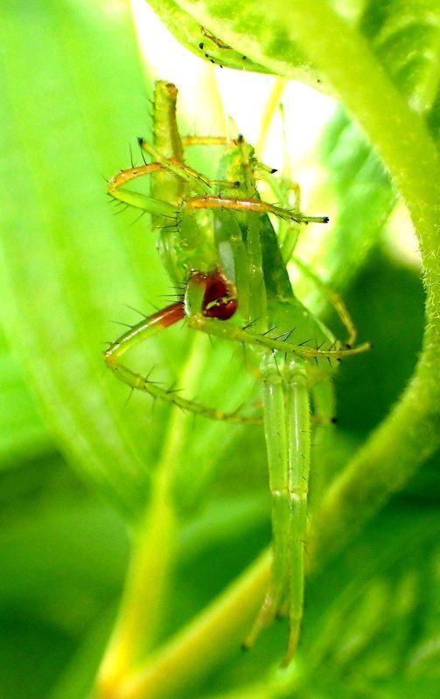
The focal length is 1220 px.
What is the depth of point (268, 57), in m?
0.062
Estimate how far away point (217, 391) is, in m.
0.091
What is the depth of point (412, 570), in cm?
8.4
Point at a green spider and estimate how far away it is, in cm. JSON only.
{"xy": [240, 313], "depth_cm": 8.1}
